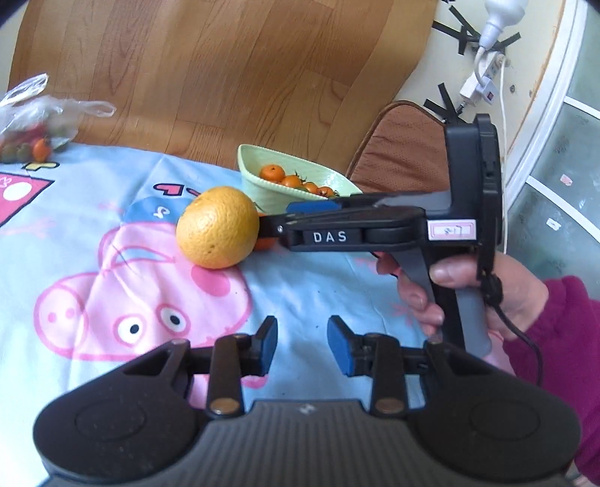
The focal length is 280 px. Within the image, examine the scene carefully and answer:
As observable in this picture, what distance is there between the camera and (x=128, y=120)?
35.9 cm

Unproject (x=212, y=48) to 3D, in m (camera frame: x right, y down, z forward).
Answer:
(-0.147, -0.324, 0.324)

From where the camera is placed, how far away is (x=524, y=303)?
0.162 metres

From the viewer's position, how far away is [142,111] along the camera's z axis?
0.361 meters

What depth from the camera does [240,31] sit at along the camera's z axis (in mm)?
314

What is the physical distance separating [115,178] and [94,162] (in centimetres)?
6.3

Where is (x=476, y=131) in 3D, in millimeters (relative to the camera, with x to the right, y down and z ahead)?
(90, -67, 118)

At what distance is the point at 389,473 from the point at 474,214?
0.140 m

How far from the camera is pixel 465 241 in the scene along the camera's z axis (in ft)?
0.464

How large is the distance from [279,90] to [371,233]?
14.40 inches

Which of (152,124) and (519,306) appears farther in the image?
(152,124)

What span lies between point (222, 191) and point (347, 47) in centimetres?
35.7

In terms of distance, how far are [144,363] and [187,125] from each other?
1.452 ft

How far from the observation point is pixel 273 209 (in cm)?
29.1

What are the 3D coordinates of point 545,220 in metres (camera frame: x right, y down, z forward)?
(0.590, -0.092, 0.502)

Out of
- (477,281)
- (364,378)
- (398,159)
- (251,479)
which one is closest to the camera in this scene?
(251,479)

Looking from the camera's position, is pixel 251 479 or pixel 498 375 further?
pixel 498 375

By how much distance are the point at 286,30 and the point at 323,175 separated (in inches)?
10.02

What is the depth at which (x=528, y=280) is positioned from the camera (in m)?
0.160

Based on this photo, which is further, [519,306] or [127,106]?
[127,106]

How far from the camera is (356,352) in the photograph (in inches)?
4.20

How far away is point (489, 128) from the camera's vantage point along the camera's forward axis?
10.7 cm

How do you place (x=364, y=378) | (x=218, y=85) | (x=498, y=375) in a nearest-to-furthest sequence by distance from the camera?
(x=498, y=375), (x=364, y=378), (x=218, y=85)
